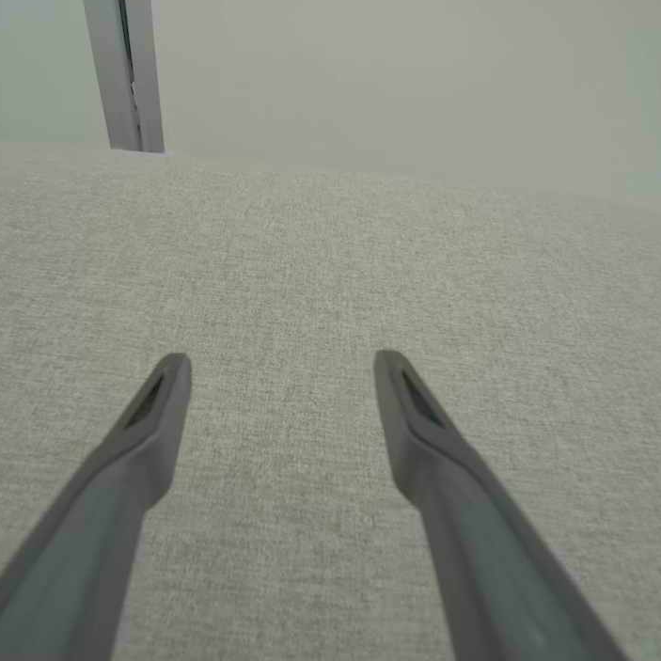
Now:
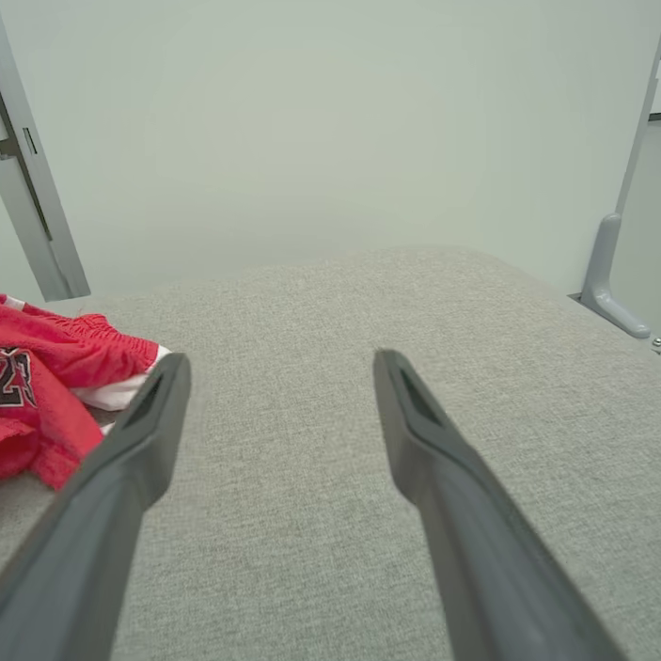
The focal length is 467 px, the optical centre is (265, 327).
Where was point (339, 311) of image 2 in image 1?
[521, 280]
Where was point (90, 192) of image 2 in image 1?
[191, 20]
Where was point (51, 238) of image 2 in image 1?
[133, 78]
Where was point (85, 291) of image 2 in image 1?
[157, 146]
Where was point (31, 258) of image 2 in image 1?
[104, 91]
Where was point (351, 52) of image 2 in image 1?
out of view
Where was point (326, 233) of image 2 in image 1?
[471, 152]
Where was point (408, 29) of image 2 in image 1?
out of view
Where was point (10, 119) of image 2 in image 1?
out of view
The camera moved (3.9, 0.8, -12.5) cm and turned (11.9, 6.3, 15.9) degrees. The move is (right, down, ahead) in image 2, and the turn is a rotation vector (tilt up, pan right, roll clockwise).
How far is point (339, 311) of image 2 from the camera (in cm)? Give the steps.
Same point in image 1: (521, 280)
Lens distortion: small
With the camera's turn undone = (521, 280) rotated by (-11.9, -6.3, -15.9) degrees = (447, 319)
Disparity in x = 447 - 339 = 108 px
Pixels from centre = 447 - 265 = 182 px
Depth = (focal length * move right - pixels from centre * move ahead) / disparity = (467 * 3.9 - 182 * (-12.5)) / 108 = (1821.3 - (-2275)) / 108 = 4096.3 / 108 = 37.9 cm
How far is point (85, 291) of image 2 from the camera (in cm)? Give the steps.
Same point in image 1: (157, 146)
Lens distortion: small
With the camera's turn undone = (157, 146) rotated by (-11.9, -6.3, -15.9) degrees = (76, 287)
Disparity in x = 76 - 85 = -9 px, too small to triangulate
Depth ~ 76.6 cm
